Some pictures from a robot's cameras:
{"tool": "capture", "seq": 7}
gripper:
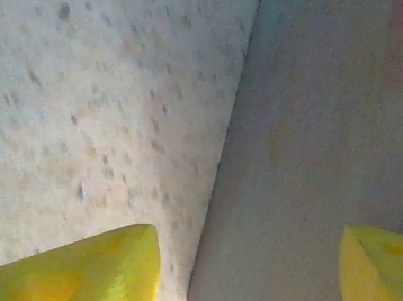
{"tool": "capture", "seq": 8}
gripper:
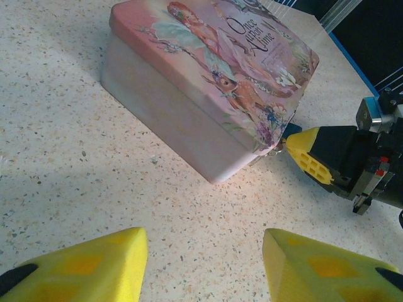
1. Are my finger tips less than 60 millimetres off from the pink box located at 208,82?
No.
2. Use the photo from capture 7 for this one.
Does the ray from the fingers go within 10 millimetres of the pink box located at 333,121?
No.
